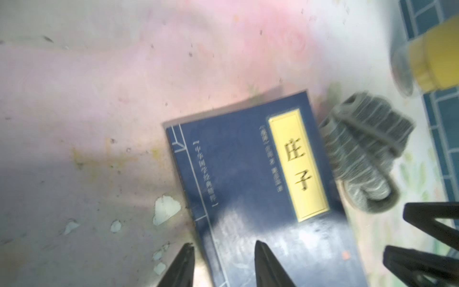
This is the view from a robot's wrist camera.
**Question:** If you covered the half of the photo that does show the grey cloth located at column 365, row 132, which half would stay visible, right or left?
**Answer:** left

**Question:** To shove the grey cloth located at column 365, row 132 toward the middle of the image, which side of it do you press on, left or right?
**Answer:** right

